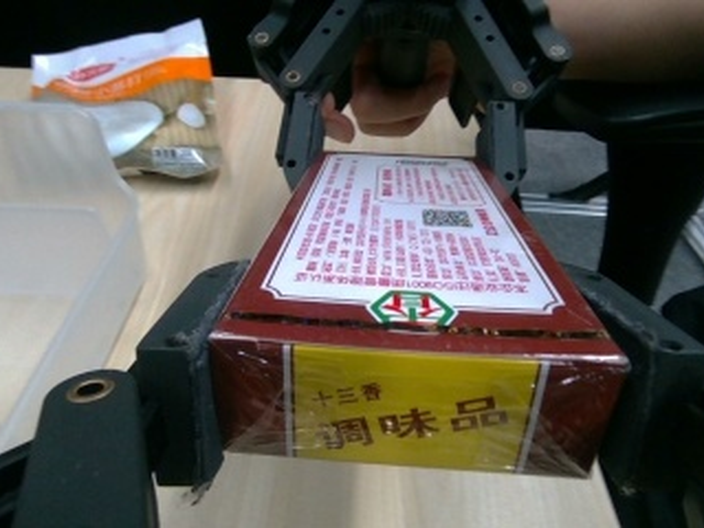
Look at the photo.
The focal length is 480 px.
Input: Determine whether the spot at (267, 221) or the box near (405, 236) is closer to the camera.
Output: The box near (405, 236)
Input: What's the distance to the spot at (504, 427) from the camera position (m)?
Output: 0.071 meters
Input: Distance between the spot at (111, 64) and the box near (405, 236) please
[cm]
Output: 44.0 centimeters
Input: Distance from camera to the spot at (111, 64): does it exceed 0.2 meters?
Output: Yep
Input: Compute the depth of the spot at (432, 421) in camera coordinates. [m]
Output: 0.071 meters
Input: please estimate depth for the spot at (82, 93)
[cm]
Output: 40.0 centimeters
